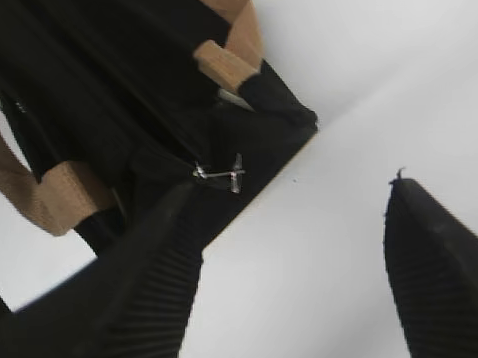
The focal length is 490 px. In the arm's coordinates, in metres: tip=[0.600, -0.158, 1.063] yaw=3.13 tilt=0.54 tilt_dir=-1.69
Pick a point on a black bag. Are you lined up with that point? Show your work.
Black bag: pixel (89, 58)
Where the gripper would land: (269, 187)
Error right in the picture ~ -0.124 m
Error up in the picture ~ 0.092 m
Picture right, in the arm's axes = (cos(yaw), sin(yaw)) = (cos(3.13), sin(3.13)) = (-1.000, 0.012)
Picture up, in the arm's axes = (-sin(yaw), cos(yaw)) = (-0.012, -1.000)
Move = error right * picture right + error up * picture up = -0.124 * (-1.000, 0.012) + 0.092 * (-0.012, -1.000) = (0.123, -0.093) m
New position = tip + move = (0.600, -0.158) + (0.123, -0.093) = (0.723, -0.251) m
Length of the move = sqrt(0.123**2 + (-0.093)**2) = 0.154 m
Lined up (within 0.02 m)? 0.154 >= 0.02, so no
